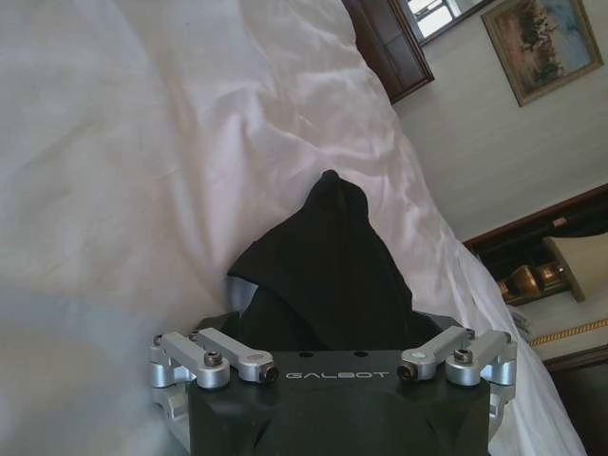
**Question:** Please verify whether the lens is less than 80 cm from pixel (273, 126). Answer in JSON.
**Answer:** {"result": true}

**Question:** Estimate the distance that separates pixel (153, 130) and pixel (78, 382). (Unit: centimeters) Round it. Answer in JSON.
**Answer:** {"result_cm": 13}

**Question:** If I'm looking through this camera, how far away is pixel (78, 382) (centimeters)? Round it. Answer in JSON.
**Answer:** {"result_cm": 12}

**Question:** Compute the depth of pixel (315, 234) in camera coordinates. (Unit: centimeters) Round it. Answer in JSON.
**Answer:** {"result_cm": 29}

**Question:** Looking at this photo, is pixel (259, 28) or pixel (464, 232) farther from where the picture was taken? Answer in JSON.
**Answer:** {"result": "pixel (464, 232)"}

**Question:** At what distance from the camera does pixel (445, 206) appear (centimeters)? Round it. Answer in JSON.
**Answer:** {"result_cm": 358}

